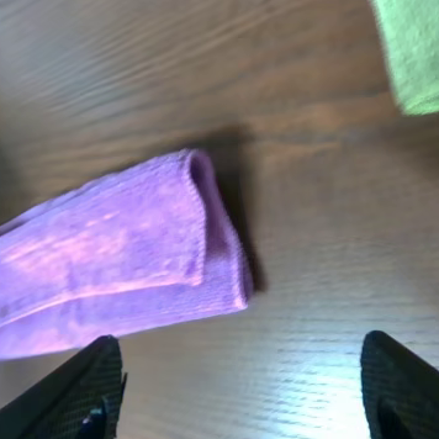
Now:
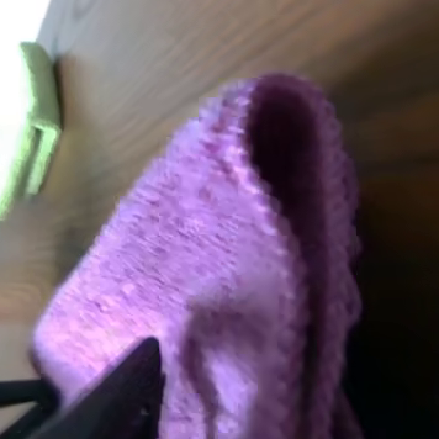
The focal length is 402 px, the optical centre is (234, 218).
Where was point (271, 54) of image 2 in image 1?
[159, 90]
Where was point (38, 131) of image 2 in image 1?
out of view
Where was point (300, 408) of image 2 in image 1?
moved
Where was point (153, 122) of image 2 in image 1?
[79, 110]
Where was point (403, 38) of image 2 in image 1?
[212, 99]
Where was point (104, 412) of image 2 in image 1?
on the gripper
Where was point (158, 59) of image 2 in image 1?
[83, 70]
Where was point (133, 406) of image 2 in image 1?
on the gripper
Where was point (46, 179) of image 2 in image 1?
out of view
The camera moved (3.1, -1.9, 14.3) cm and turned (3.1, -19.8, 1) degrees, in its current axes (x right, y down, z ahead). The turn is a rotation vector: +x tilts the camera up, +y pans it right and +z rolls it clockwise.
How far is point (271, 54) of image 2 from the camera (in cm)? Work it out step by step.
Match in image 1: (159, 90)
Lens distortion: small
Without the rotation = (159, 90) rotated by (-3.1, 19.8, -1) degrees = (297, 114)
Disparity in y = 114 − 54 = 60 px
Pixels from centre = 114 − 218 = -104 px
Depth = (focal length × move down − pixels from centre × move ahead) ÷ disparity = (402 × (-1.9) − (-104) × 14.3) ÷ 60 = (-763.8 − (-1487.2)) ÷ 60 = 723.4 ÷ 60 = 12.1 cm
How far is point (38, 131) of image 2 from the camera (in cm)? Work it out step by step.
Match in image 1: out of view, so can't triangulate
Depth ≈ 35.5 cm
